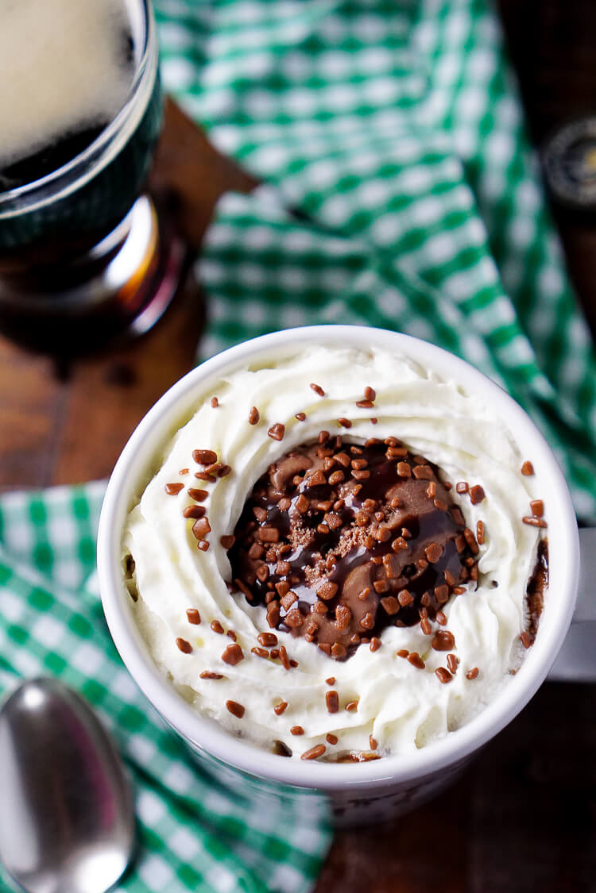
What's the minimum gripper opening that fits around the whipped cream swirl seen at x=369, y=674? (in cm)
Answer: 7.4
